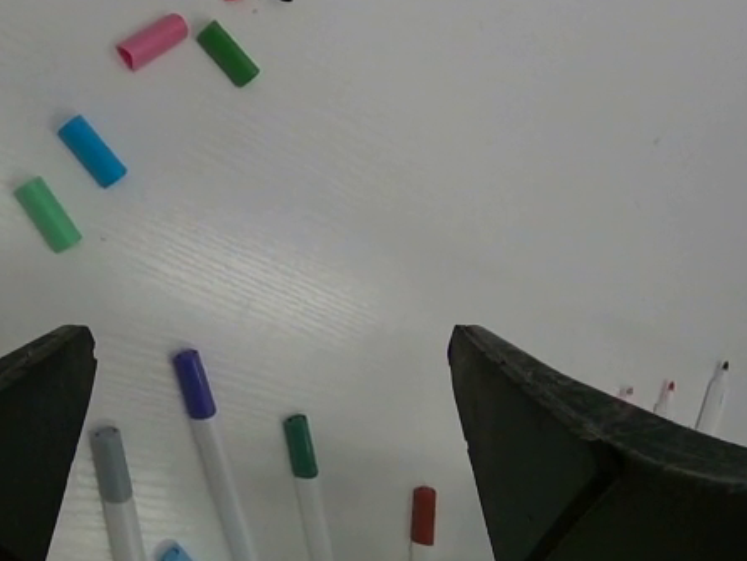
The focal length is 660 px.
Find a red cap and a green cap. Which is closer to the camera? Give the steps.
Red cap: at (422, 508), depth ≈ 37.1 cm
Green cap: at (297, 427), depth ≈ 32.3 cm
Compare the depths: 32.3 < 37.1
Closer to the camera: green cap
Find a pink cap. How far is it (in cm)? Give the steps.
Location: (154, 39)
Endpoints: (123, 59), (185, 20)
Apparent size = √((185 - 123)² + (59 - 20)²) = 73 px
True size ≈ 3.2 cm
Distance from the camera = focal length · true size / apparent size = 660 · 3.2 / 73 = 28.9 cm
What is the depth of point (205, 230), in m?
0.30
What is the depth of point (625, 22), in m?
0.44
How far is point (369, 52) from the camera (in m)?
0.34
